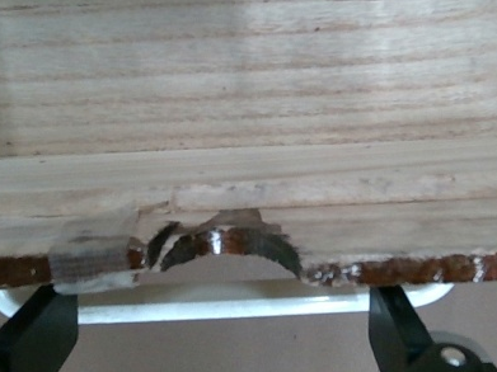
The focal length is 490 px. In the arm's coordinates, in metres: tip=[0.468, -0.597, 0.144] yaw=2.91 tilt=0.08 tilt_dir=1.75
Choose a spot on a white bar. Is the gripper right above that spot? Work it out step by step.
White bar: at (256, 298)
Spot straight below the gripper: (225, 286)
Gap right in the picture ≈ 0.011 m
Gap up in the picture ≈ -0.004 m
Picture right, in the arm's axes = (cos(yaw), sin(yaw)) = (cos(2.91), sin(2.91)) = (-0.973, 0.230)
Picture up, in the arm's axes = (-sin(yaw), cos(yaw)) = (-0.230, -0.973)
Move = gap right × picture right + gap up × picture up = 0.011 × (-0.973, 0.230) + (-0.004) × (-0.230, -0.973) = (-0.010, 0.006) m
Target = tip + move = (0.468, -0.597) + (-0.010, 0.006) = (0.458, -0.591) m
Distance to move = √((-0.010)² + 0.006²) = 0.012 m
Lined up (within 0.02 m)? 0.012 < 0.02, so yes
